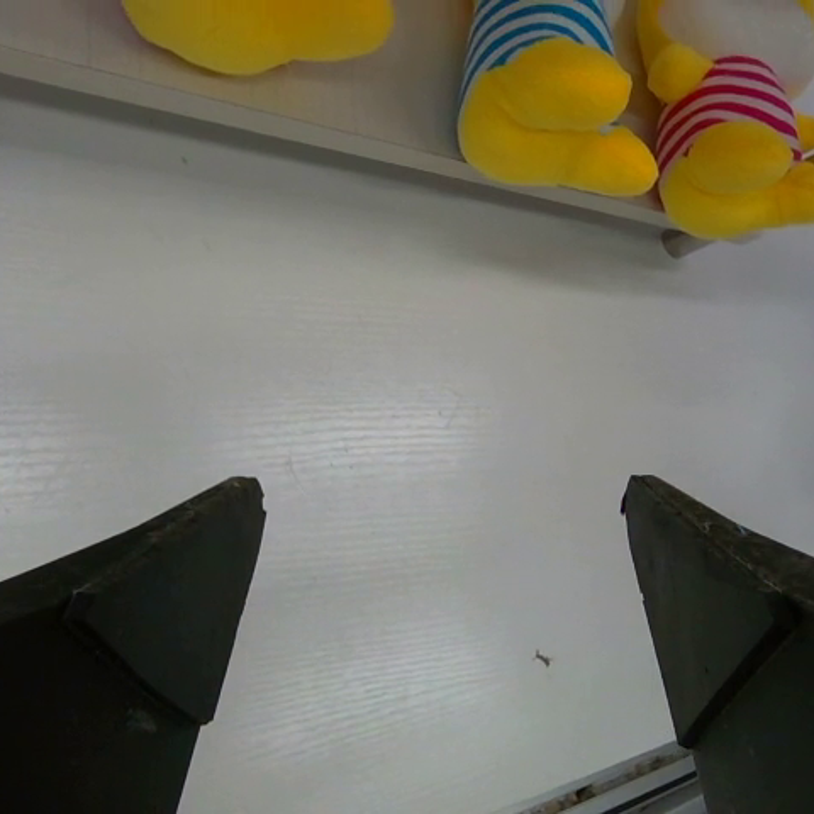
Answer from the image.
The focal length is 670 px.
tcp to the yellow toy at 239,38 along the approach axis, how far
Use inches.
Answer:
About 7.1 in
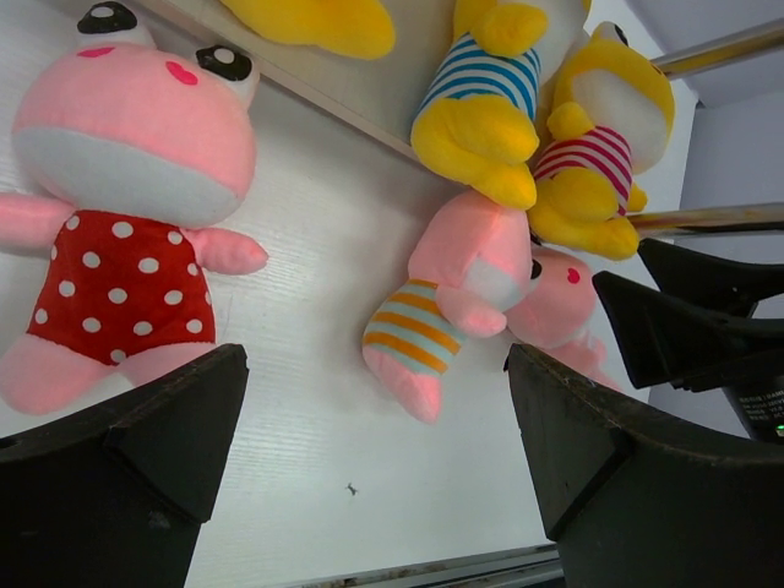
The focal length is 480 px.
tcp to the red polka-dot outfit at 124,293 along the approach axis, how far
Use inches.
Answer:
About 2.6 in
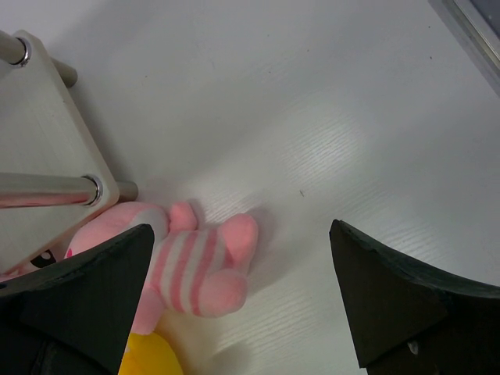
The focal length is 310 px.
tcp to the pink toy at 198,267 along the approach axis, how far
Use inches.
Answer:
About 1.4 in
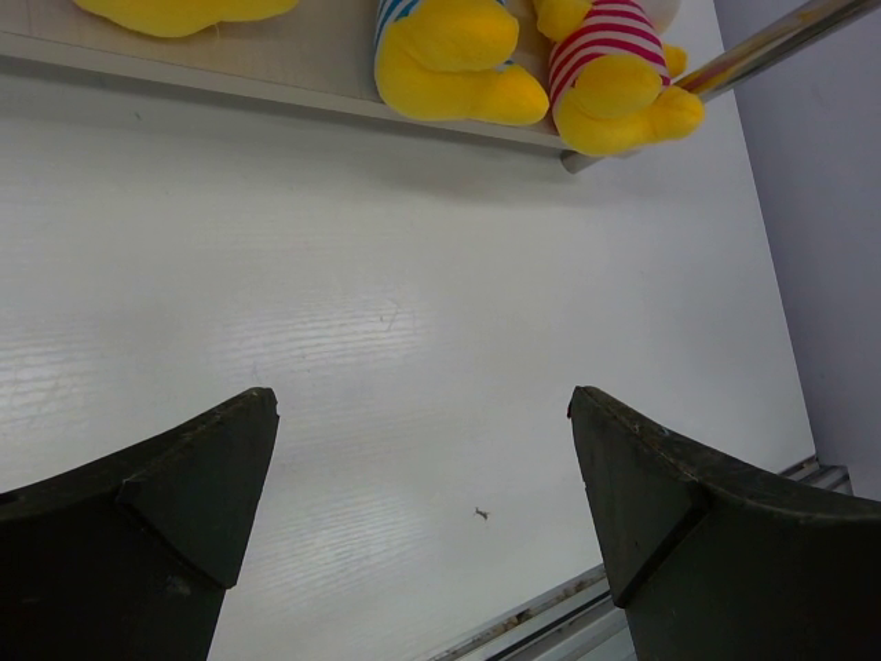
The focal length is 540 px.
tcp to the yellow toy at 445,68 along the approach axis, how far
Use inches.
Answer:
About 7.5 in
